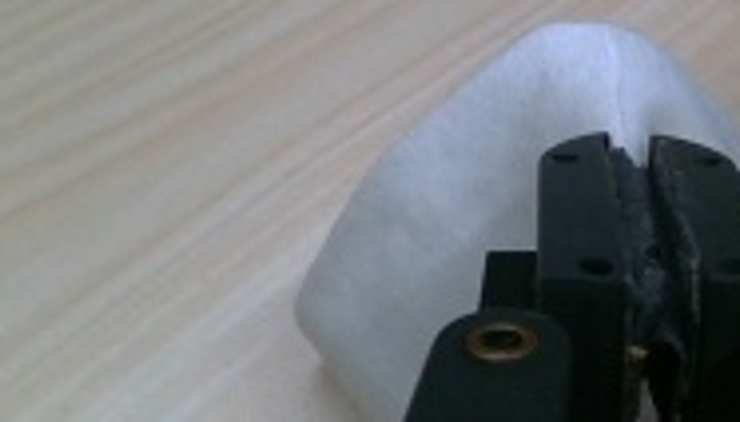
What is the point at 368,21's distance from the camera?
216mm

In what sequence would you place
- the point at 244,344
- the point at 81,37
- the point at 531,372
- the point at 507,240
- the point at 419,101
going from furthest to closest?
the point at 81,37 → the point at 419,101 → the point at 244,344 → the point at 507,240 → the point at 531,372

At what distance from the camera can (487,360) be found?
6.8 centimetres

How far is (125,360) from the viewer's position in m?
0.174

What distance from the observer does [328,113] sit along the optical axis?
0.202m

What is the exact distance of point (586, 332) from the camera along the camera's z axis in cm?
7.4

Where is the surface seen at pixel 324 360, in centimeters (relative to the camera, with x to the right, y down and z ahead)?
(-0.7, 2.8, 16.9)

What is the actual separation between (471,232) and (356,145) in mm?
91

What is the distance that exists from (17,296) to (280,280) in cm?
4.9

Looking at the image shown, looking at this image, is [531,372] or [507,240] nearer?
[531,372]

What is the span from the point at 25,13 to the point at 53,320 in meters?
0.086

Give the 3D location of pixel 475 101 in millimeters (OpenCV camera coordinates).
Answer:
(14, -15, 115)

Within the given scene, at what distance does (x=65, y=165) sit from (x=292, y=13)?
6.2 centimetres

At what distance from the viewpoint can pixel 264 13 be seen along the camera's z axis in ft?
0.723

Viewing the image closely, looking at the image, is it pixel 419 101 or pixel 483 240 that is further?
pixel 419 101

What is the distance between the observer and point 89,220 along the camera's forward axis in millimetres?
192

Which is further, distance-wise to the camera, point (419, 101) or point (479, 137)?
point (419, 101)

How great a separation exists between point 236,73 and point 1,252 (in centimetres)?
6.1

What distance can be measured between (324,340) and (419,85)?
0.078 m

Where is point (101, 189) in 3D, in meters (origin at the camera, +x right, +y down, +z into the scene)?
(-0.054, -0.005, 0.196)

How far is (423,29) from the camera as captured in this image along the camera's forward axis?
0.213 m

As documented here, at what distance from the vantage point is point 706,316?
0.234 feet

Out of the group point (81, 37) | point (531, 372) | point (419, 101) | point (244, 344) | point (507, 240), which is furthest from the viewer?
point (81, 37)
